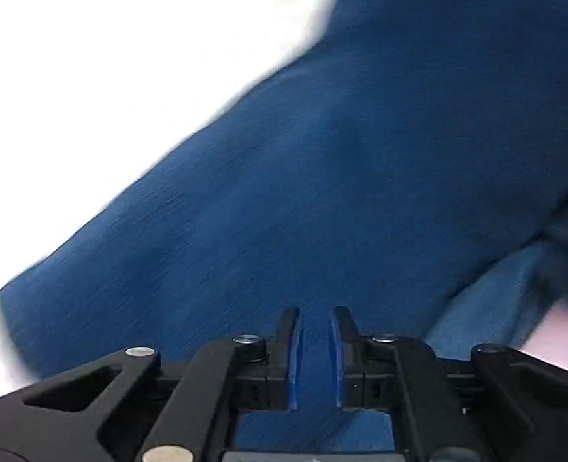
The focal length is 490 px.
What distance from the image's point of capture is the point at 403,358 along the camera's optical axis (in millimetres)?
92

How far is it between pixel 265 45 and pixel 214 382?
260mm

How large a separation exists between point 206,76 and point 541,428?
0.289m

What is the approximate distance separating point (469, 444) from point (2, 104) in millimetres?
430

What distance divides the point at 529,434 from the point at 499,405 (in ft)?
0.043

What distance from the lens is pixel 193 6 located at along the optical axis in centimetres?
33.8

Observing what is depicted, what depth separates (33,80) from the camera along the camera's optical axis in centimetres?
36.2

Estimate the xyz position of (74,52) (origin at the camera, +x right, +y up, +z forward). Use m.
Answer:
(-0.177, 0.146, 0.359)

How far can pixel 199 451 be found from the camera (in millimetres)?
64

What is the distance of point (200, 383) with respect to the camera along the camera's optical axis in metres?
0.085

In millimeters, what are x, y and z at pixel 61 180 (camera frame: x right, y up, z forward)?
(-152, 32, 304)

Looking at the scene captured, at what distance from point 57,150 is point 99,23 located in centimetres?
12.6

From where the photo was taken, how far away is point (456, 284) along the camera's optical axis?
198 mm

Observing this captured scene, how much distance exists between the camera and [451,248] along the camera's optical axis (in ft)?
0.650

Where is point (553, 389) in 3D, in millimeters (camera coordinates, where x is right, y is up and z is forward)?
(48, -29, 74)

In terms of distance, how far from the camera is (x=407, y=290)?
19.9 centimetres

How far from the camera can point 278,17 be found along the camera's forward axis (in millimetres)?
308
